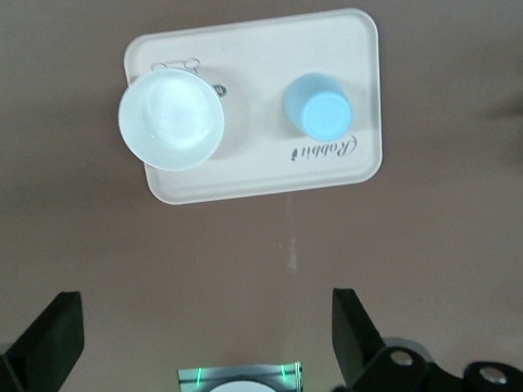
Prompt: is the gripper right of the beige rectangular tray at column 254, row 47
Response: No.

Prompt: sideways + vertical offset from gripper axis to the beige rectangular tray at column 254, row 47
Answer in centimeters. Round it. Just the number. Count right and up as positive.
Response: [3, 14]

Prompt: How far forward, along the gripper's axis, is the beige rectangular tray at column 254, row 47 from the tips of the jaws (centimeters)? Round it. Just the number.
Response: 36

